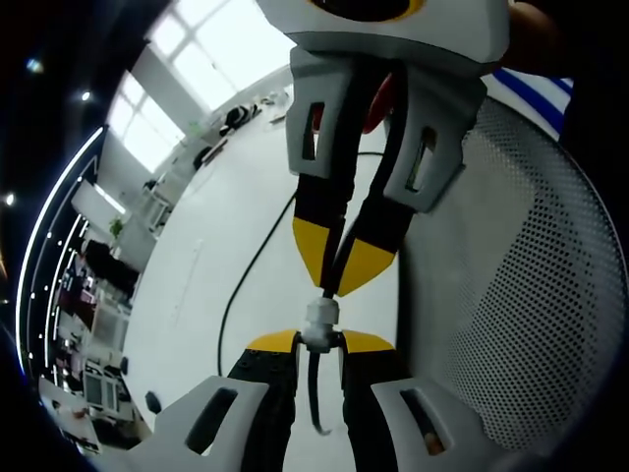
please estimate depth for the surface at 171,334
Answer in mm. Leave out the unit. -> 438
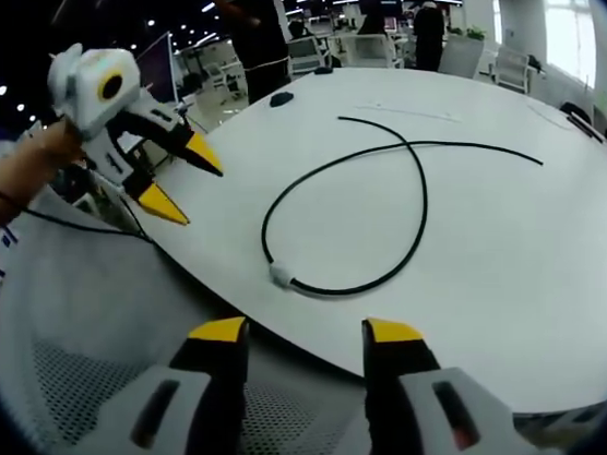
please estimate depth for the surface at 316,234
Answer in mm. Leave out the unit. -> 300
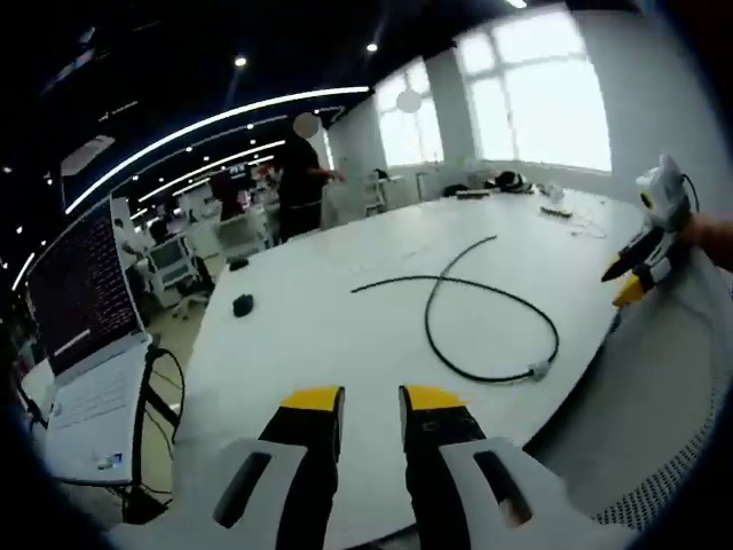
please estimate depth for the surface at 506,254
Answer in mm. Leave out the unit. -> 702
